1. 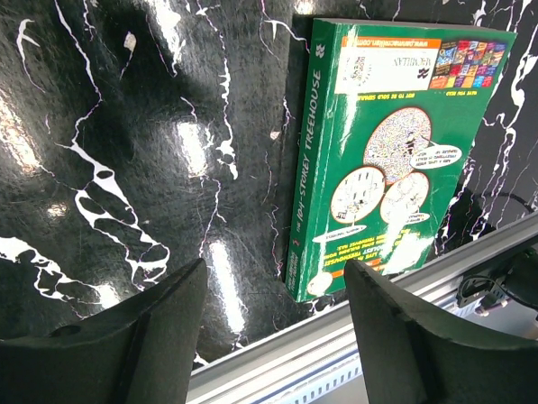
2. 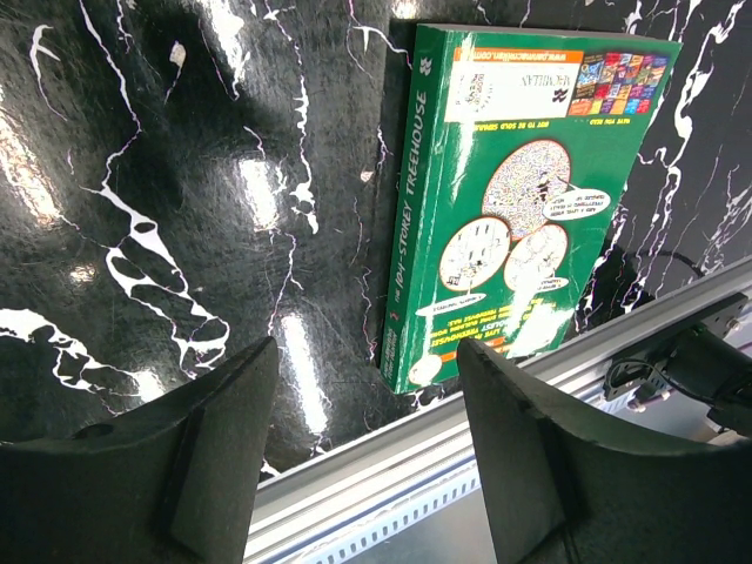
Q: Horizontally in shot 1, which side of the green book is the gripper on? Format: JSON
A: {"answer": "left"}
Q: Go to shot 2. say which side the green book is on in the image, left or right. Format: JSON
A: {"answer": "right"}
